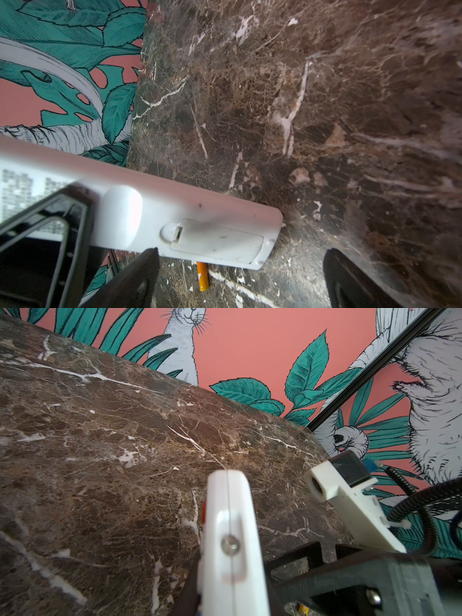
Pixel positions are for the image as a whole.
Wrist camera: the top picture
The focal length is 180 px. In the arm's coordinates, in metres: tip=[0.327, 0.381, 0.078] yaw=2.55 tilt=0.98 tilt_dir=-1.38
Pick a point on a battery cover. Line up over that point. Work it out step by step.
Battery cover: at (219, 241)
Going straight down, the gripper lands at: (295, 235)
Error right in the image ≈ -0.028 m
Error up in the image ≈ 0.000 m
Image right, in the arm's axes = (cos(yaw), sin(yaw)) = (cos(2.55), sin(2.55)) = (-0.830, 0.558)
Image up, in the arm's axes = (-sin(yaw), cos(yaw)) = (-0.558, -0.830)
Move = error right × image right + error up × image up = -0.028 × (-0.830, 0.558) + 0.000 × (-0.558, -0.830) = (0.023, -0.016) m
New position = tip + move = (0.327, 0.381) + (0.023, -0.016) = (0.350, 0.365) m
Distance to move = √(0.023² + (-0.016)²) = 0.028 m
Already lined up (within 0.02 m)? 0.028 ≥ 0.02, so no
